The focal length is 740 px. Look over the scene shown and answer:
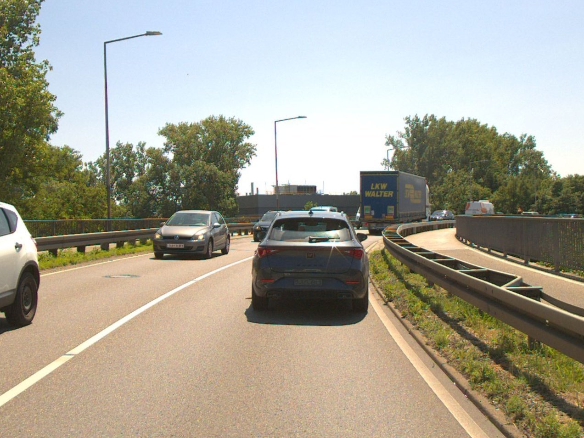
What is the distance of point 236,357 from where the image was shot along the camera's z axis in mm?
7467

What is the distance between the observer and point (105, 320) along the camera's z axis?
9.85m

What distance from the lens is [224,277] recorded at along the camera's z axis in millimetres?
16114

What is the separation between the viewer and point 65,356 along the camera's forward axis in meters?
7.51

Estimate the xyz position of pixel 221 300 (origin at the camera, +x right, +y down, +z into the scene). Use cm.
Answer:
(-116, 128, 1223)

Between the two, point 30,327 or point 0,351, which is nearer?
point 0,351

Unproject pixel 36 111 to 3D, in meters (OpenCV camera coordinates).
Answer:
(-8.14, -3.26, 23.25)

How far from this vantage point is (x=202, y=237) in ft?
75.2

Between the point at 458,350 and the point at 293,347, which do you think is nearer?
the point at 458,350

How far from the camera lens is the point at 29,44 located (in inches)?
961

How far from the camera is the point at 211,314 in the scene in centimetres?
1061

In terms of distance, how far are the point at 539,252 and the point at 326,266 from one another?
316 inches

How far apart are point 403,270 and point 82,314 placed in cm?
675

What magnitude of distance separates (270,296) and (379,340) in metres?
1.94

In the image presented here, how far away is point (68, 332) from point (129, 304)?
8.42 ft

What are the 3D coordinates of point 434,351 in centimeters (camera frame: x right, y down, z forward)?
(147, 131, 775)

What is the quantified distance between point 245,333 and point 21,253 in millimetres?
2956

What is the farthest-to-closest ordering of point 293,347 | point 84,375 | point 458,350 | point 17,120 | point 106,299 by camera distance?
point 17,120, point 106,299, point 293,347, point 458,350, point 84,375

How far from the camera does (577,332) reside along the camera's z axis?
5.34 meters

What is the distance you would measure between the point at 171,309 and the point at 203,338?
2.66 m

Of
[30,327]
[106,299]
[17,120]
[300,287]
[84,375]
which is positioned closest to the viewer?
[84,375]

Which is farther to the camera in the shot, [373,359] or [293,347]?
[293,347]

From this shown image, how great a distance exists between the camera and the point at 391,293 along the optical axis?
12.1 m
